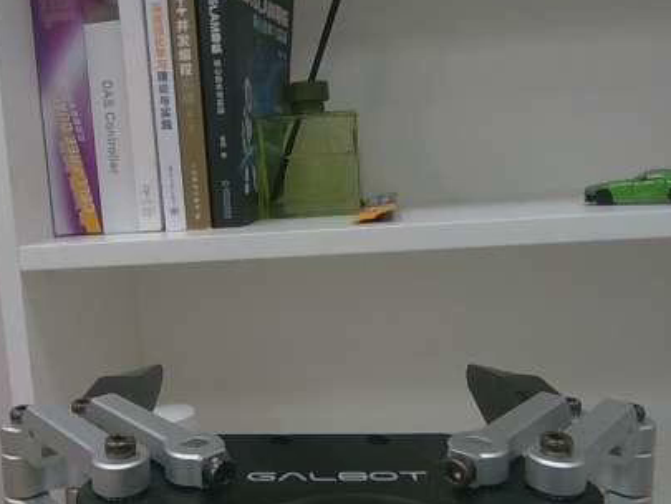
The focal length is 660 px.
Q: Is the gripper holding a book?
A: No, the gripper isn't holding a book.
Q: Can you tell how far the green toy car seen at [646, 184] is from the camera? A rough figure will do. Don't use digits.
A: nineteen inches
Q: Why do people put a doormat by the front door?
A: People use it to wipe dirt off their shoes before going inside.
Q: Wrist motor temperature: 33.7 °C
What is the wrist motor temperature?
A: 33.7 °C
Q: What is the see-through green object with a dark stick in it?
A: It is a green glass bottle that looks like a reed diffuser.
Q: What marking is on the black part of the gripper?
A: The word GALBOT in light letters
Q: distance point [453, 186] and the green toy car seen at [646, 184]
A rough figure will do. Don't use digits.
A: nine inches
